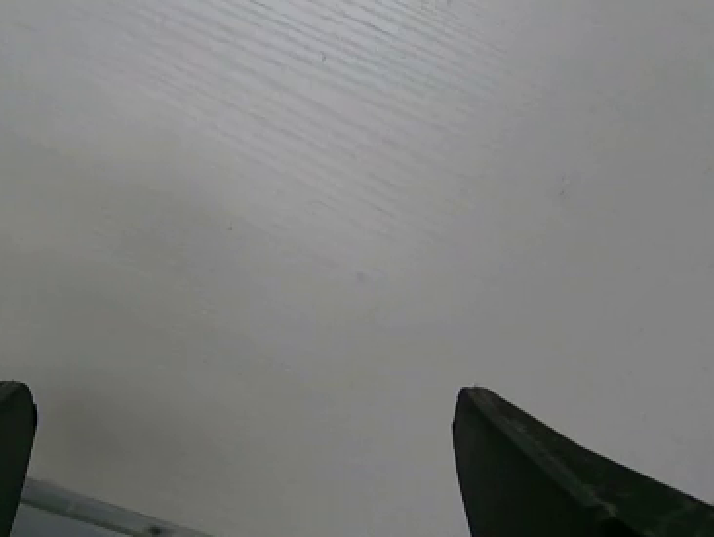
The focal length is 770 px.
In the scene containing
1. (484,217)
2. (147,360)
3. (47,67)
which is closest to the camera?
(47,67)

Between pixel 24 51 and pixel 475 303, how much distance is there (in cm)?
21.5

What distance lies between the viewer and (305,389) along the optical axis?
1.099 feet

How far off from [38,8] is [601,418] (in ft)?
1.00

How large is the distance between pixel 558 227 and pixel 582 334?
0.169 feet

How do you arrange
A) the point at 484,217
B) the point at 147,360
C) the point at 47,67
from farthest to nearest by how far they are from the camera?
1. the point at 484,217
2. the point at 147,360
3. the point at 47,67

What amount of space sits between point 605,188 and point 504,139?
53 millimetres

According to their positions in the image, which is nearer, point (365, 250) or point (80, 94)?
point (80, 94)

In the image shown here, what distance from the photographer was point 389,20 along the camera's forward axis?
12.73 inches

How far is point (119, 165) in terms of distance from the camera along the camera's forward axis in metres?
0.30

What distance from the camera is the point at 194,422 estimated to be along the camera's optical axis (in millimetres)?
325

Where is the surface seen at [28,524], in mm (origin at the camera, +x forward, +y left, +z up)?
(313, 143, -111)

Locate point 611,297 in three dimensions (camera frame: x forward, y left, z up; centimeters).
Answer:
(36.6, -11.6, -1.4)

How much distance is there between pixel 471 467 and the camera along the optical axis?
0.14 meters

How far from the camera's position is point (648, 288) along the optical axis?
37.0 centimetres

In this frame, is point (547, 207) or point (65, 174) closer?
point (65, 174)

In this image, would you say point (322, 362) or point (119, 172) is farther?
point (322, 362)

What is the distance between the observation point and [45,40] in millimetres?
290

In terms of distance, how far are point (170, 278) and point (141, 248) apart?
0.056ft

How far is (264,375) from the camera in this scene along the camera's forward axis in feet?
1.08

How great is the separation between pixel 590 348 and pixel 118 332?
0.703 ft

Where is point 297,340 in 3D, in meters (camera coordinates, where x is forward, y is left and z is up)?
(0.331, 0.026, -0.031)

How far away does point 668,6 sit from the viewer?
1.160ft
